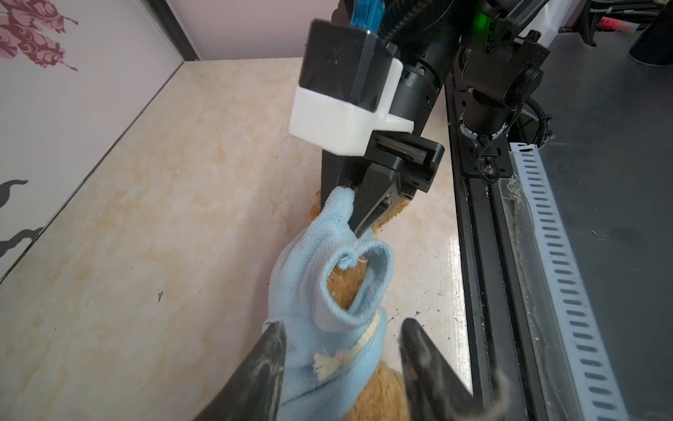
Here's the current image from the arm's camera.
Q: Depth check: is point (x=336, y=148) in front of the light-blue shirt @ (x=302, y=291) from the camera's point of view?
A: yes
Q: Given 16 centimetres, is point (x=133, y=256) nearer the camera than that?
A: no
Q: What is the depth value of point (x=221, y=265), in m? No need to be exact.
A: about 0.35 metres
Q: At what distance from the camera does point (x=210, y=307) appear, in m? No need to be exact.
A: about 0.32 metres
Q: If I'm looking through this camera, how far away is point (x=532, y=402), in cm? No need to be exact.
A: about 23 centimetres
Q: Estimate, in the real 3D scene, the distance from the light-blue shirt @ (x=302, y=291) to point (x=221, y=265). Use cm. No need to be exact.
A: about 26 centimetres
